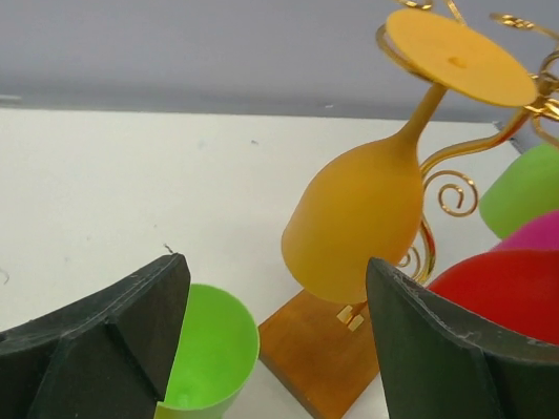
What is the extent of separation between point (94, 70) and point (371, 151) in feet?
1.733

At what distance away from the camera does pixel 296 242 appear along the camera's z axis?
0.277 meters

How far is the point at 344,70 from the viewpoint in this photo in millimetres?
726

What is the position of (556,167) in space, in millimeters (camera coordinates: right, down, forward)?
(227, -35, 330)

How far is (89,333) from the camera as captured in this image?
7.9cm

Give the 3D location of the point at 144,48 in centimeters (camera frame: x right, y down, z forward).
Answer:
(-19.7, -23.5, 60.6)

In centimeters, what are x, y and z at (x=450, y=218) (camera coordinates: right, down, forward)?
(27.1, 1.5, 64.6)

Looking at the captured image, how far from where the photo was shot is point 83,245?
46.5 centimetres

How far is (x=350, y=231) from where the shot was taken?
23.9cm

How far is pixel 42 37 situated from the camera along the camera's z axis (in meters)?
0.555

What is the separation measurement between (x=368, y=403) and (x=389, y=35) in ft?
1.225

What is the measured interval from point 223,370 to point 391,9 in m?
0.607

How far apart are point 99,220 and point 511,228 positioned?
1.446ft

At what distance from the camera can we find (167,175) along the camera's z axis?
564 mm

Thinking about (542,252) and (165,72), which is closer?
(542,252)

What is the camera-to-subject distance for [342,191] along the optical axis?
238 mm

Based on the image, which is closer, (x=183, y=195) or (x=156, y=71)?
(x=183, y=195)

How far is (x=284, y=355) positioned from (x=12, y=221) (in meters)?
0.337

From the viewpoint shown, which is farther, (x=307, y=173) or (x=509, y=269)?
(x=307, y=173)

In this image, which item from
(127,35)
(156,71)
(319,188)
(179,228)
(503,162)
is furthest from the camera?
(503,162)

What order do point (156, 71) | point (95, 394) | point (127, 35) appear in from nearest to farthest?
point (95, 394)
point (127, 35)
point (156, 71)

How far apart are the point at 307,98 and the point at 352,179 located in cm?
55.2

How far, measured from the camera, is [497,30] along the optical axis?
73.6 centimetres
